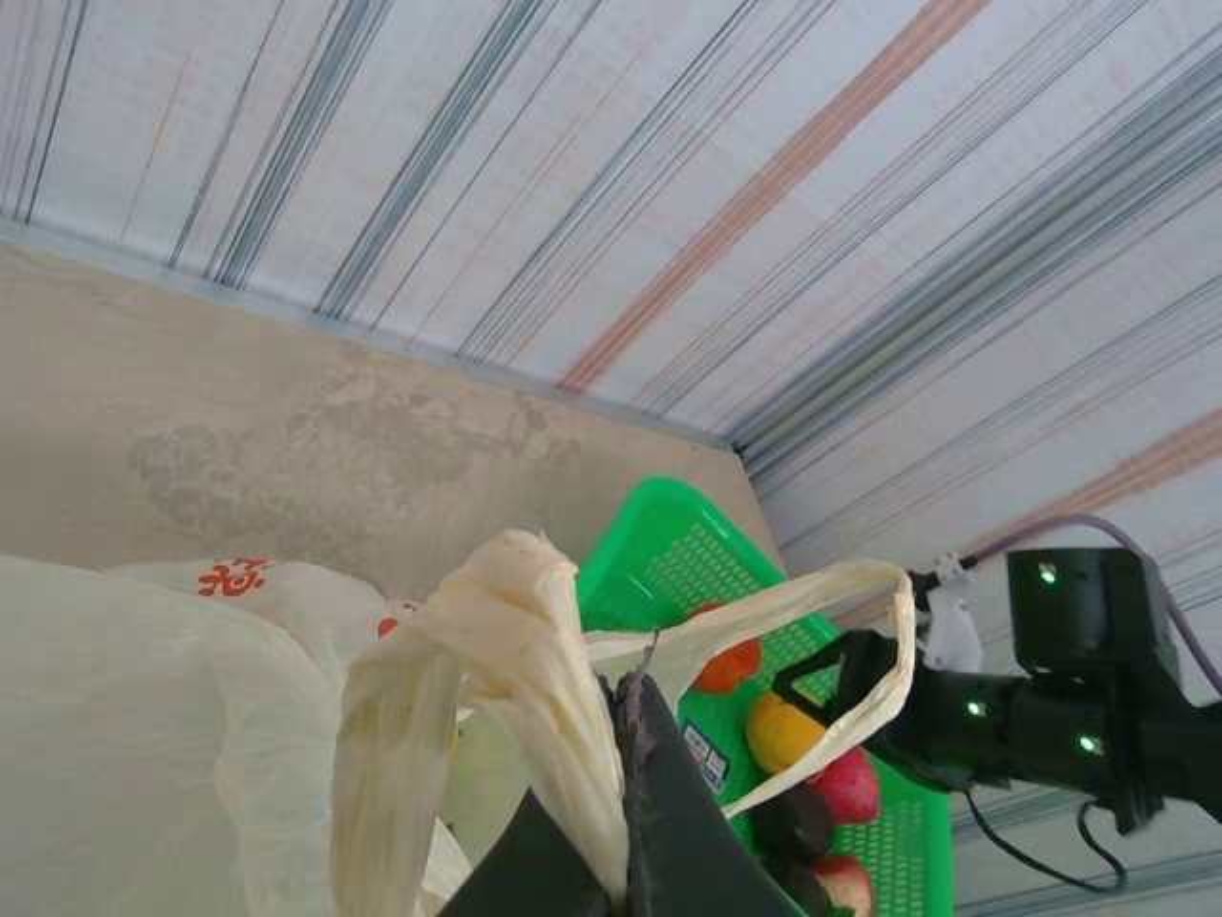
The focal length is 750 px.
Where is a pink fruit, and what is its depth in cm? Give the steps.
Position in the image: (850, 791)
Endpoints: (829, 804), (877, 776)
Size in the image = √((877 − 829)² + (804 − 776)²) = 56 px
Real size ≈ 4.7 cm
Distance = focal length × real size ÷ size in the image = 750 × 4.7 ÷ 56 = 62.9 cm
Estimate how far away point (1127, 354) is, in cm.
69.4
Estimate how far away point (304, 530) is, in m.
0.483
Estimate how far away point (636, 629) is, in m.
0.633
